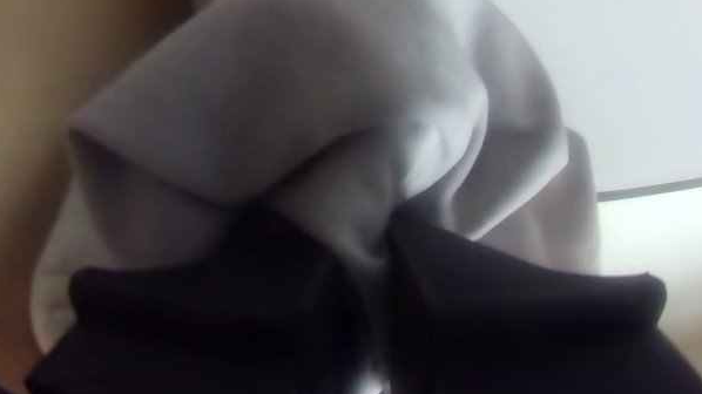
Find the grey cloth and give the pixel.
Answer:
(301,93)

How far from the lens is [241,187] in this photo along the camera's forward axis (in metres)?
0.085

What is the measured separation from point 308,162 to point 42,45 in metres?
0.078

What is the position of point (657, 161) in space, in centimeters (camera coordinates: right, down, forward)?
(40.4, -2.5, 42.1)

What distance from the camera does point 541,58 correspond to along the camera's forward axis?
359 millimetres

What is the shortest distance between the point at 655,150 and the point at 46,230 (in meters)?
0.572

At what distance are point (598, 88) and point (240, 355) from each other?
448mm

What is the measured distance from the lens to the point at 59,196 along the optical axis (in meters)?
0.083

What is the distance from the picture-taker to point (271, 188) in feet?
0.283

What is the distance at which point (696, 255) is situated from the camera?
0.559 metres

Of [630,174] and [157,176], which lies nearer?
[157,176]

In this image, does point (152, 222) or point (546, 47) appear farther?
point (546, 47)

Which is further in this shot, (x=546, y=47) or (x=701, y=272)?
(x=701, y=272)

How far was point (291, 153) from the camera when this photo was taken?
0.085 m

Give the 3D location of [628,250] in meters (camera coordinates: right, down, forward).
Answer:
(0.476, 0.119, 0.581)

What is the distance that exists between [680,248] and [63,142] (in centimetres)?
82.3

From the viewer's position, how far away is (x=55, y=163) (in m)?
0.084

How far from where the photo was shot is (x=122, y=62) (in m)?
0.103
